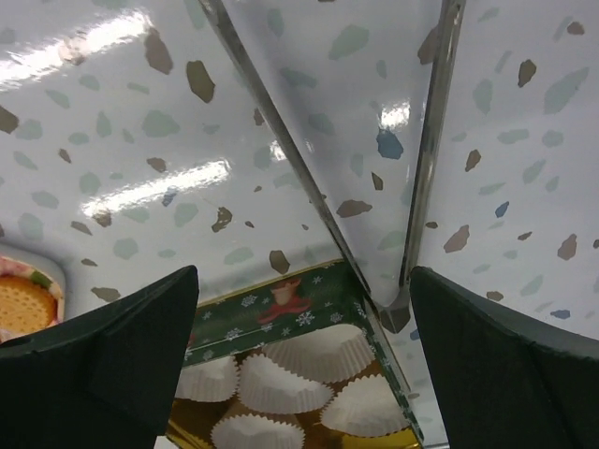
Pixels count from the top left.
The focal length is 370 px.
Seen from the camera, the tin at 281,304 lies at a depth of 23 cm.
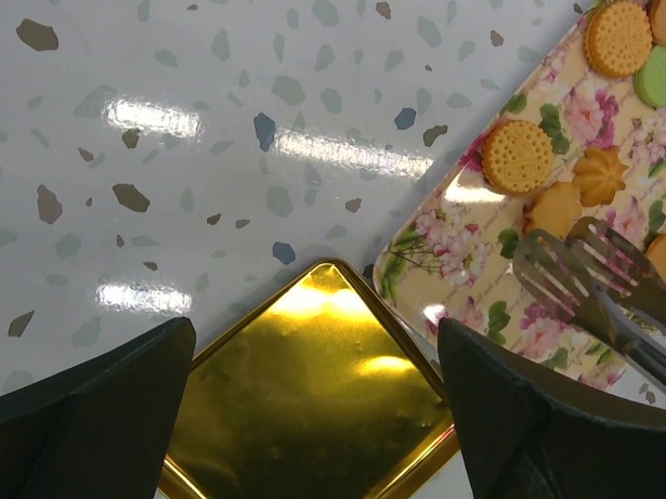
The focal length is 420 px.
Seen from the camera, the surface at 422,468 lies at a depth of 30 cm.
